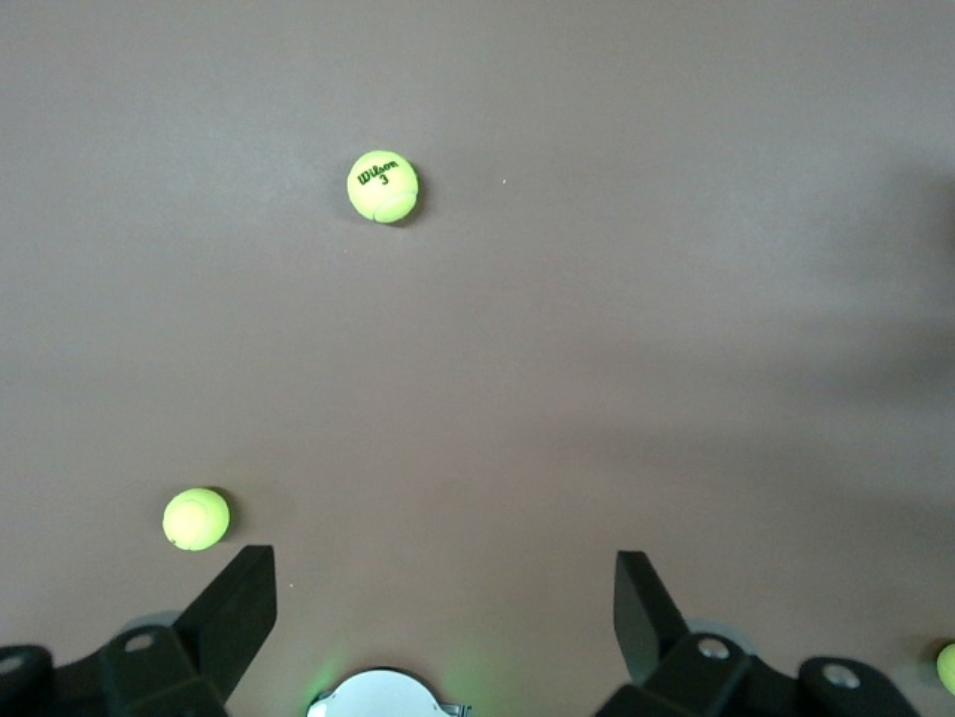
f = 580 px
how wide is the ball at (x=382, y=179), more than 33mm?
yep

